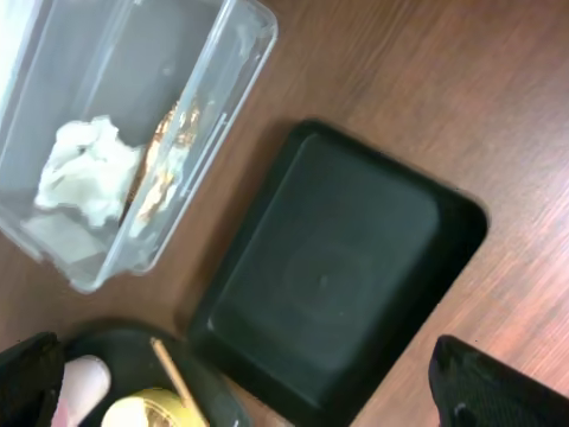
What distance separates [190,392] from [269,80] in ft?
1.199

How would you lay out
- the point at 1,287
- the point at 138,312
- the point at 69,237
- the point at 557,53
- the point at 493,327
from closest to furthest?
1. the point at 557,53
2. the point at 493,327
3. the point at 69,237
4. the point at 138,312
5. the point at 1,287

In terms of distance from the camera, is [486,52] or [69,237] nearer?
[486,52]

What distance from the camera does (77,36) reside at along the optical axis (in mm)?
397

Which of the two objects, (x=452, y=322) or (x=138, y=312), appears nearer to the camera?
(x=452, y=322)

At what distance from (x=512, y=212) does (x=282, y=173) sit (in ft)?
0.682

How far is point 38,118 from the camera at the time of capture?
1.297 feet

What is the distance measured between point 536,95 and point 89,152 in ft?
1.429

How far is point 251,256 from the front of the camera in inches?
16.33

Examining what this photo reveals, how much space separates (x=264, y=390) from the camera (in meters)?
0.407

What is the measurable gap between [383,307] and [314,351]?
0.283 ft

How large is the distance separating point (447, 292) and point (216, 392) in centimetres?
27.3

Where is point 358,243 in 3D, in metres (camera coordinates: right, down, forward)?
(0.071, 0.029, 0.386)

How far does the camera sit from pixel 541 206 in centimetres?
34.8

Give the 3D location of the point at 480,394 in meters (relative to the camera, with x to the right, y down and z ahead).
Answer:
(0.038, 0.035, 0.079)

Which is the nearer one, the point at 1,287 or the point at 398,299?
the point at 398,299

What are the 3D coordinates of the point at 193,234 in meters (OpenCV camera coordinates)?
(-0.104, 0.024, 0.432)

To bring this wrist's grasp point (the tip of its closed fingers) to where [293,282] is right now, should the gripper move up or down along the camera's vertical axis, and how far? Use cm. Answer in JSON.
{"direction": "down", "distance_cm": 3.8}

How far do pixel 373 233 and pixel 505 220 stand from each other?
0.363ft

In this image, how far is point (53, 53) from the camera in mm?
377

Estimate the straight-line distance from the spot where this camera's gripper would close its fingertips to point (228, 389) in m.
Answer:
0.377

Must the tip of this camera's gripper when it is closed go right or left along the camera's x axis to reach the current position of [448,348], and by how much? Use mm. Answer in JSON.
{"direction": "right", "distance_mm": 47}

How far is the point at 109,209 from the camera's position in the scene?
417mm

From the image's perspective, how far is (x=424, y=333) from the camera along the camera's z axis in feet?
1.251

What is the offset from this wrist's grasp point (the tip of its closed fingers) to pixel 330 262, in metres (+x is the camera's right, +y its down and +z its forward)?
(0.055, 0.015, 0.300)

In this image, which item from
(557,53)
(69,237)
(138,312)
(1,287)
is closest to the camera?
(557,53)

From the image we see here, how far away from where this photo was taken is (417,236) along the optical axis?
1.221ft
